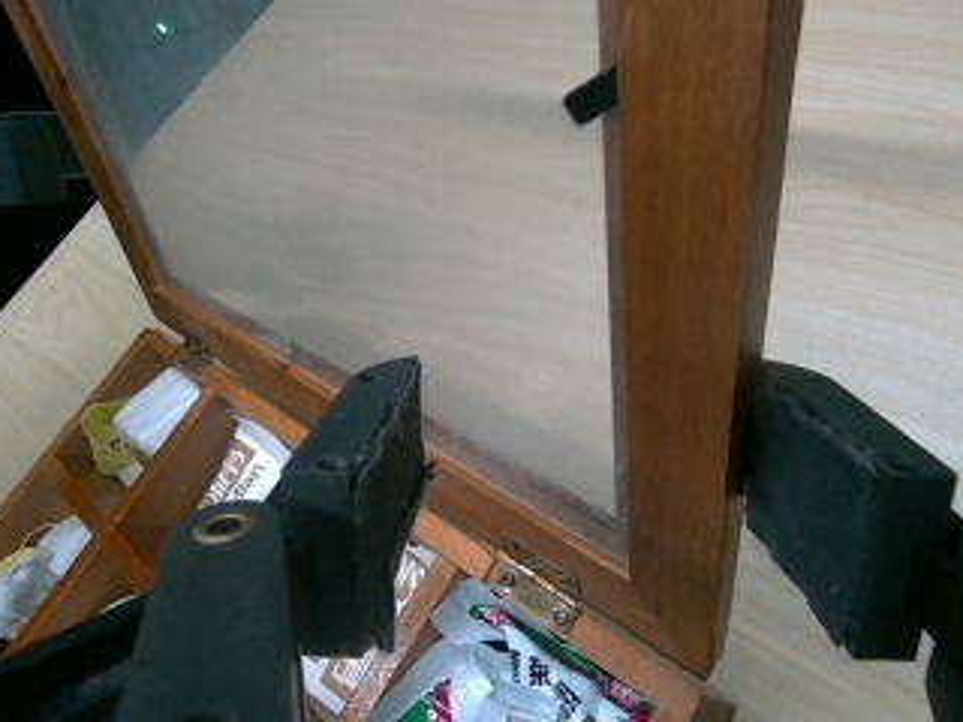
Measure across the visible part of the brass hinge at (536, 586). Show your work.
True size: about 2.4 cm
Opposite edges: (494, 558), (579, 615)
Size in the image = sqrt((579 - 494)^2 + (615 - 558)^2) = 102 px
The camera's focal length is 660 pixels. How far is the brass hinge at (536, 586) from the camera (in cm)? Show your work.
Depth = focal length * true size / size in the image = 660 * 2.4 / 102 = 15.5 cm
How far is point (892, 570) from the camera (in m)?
0.067
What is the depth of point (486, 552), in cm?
16.0
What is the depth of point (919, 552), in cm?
6.7
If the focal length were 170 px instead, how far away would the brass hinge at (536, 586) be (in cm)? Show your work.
Depth = focal length * true size / size in the image = 170 * 2.4 / 102 = 4.0 cm
